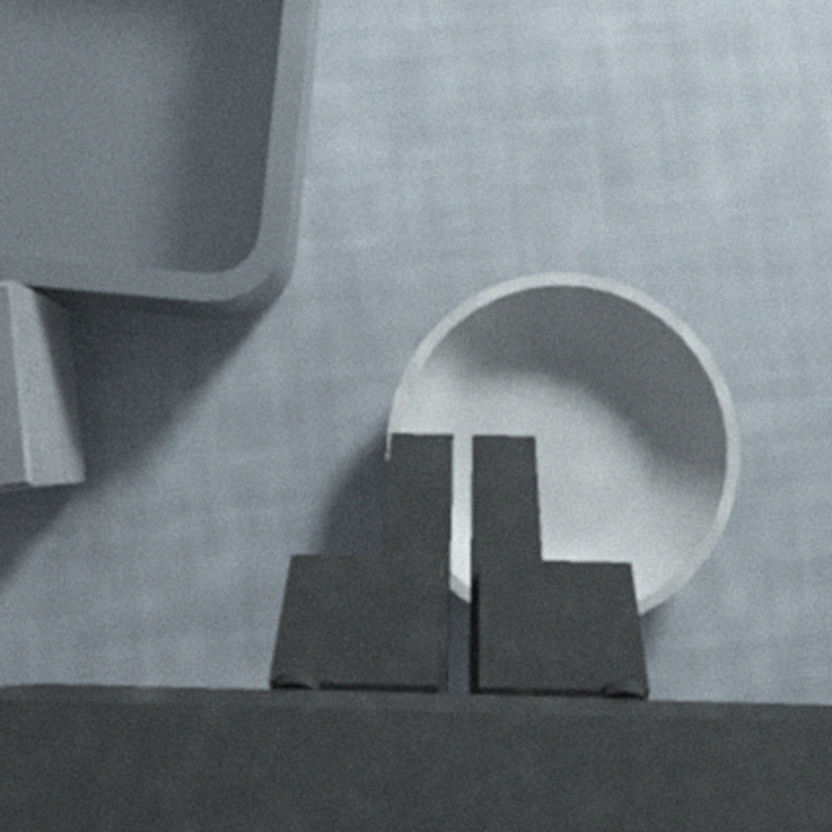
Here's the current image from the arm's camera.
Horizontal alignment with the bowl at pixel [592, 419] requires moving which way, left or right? right
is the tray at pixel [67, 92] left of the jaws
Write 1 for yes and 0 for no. 1
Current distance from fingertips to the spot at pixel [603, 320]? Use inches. 4.3
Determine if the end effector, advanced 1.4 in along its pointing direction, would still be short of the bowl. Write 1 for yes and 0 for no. 1
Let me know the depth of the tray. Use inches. 10.1
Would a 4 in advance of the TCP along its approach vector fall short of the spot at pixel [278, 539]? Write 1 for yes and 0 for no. 0
